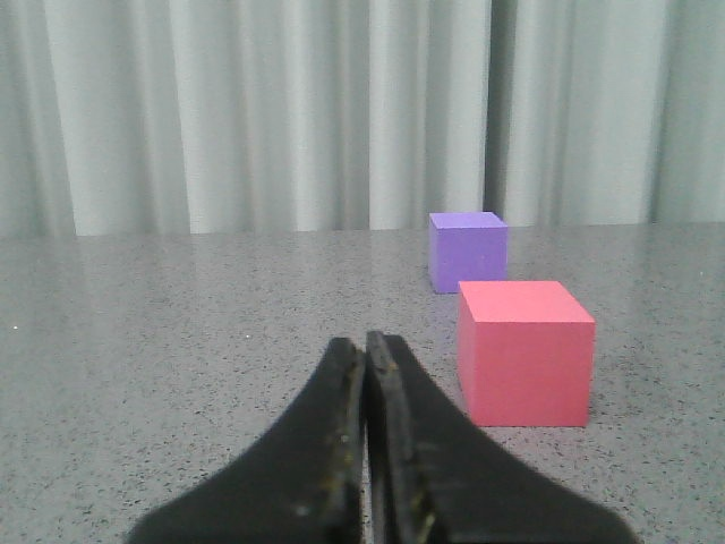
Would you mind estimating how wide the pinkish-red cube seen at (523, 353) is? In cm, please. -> 7.6
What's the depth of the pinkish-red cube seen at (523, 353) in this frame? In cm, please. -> 28.5
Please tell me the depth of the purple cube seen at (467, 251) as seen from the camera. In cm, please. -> 47.9
